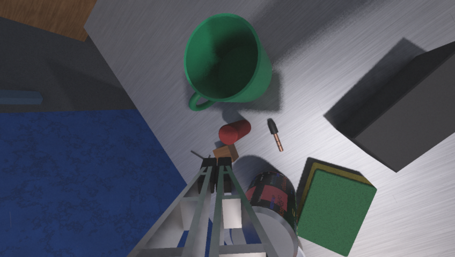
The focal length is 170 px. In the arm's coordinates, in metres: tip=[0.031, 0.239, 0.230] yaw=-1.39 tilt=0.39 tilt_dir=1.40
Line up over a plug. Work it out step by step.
Plug: at (274, 132)
Where the gripper would land: (256, 131)
Gap right in the picture ≈ 0.029 m
Gap up in the picture ≈ 0.001 m
Picture right, in the arm's axes = (cos(yaw), sin(yaw)) = (cos(-1.39), sin(-1.39)) = (0.180, -0.984)
Picture up, in the arm's axes = (-sin(yaw), cos(yaw)) = (0.984, 0.180)
Move = gap right · picture right + gap up · picture up = 0.029 · (0.180, -0.984) + 0.001 · (0.984, 0.180) = (0.006, -0.028) m
Target = tip + move = (0.031, 0.239) + (0.006, -0.028) = (0.037, 0.211) m
Distance to move = √(0.006² + (-0.028)²) = 0.029 m
Lined up to begin with (within 0.02 m)? 0.029 ≥ 0.02, so no
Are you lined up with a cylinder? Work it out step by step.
Cylinder: at (234, 131)
Where the gripper would land: (256, 131)
Gap right in the picture ≈ -0.013 m
Gap up in the picture ≈ 0.013 m
Picture right, in the arm's axes = (cos(yaw), sin(yaw)) = (cos(-1.39), sin(-1.39)) = (0.180, -0.984)
Picture up, in the arm's axes = (-sin(yaw), cos(yaw)) = (0.984, 0.180)
Move = gap right · picture right + gap up · picture up = -0.013 · (0.180, -0.984) + 0.013 · (0.984, 0.180) = (0.010, 0.015) m
Target = tip + move = (0.031, 0.239) + (0.010, 0.015) = (0.041, 0.254) m
Distance to move = √(0.010² + 0.015²) = 0.018 m
Lined up (within 0.02 m)? 0.018 < 0.02, so yes
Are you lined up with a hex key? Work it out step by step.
Hex key: at (199, 156)
Where the gripper would land: (256, 131)
Gap right in the picture ≈ -0.111 m
Gap up in the picture ≈ -0.047 m
Picture right, in the arm's axes = (cos(yaw), sin(yaw)) = (cos(-1.39), sin(-1.39)) = (0.180, -0.984)
Picture up, in the arm's axes = (-sin(yaw), cos(yaw)) = (0.984, 0.180)
Move = gap right · picture right + gap up · picture up = -0.111 · (0.180, -0.984) + (-0.047) · (0.984, 0.180) = (-0.066, 0.101) m
Target = tip + move = (0.031, 0.239) + (-0.066, 0.101) = (-0.035, 0.340) m
Distance to move = √((-0.066)² + 0.101²) = 0.121 m
Lined up (within 0.02 m)? 0.121 ≥ 0.02, so no
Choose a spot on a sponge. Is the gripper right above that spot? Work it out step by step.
Sponge: at (334, 208)
Where the gripper would land: (256, 131)
Gap right in the picture ≈ 0.105 m
Gap up in the picture ≈ -0.095 m
Picture right, in the arm's axes = (cos(yaw), sin(yaw)) = (cos(-1.39), sin(-1.39)) = (0.180, -0.984)
Picture up, in the arm's axes = (-sin(yaw), cos(yaw)) = (0.984, 0.180)
Move = gap right · picture right + gap up · picture up = 0.105 · (0.180, -0.984) + (-0.095) · (0.984, 0.180) = (-0.075, -0.120) m
Target = tip + move = (0.031, 0.239) + (-0.075, -0.120) = (-0.044, 0.119) m
Distance to move = √((-0.075)² + (-0.120)²) = 0.142 m
Lined up (within 0.02 m)? 0.142 ≥ 0.02, so no
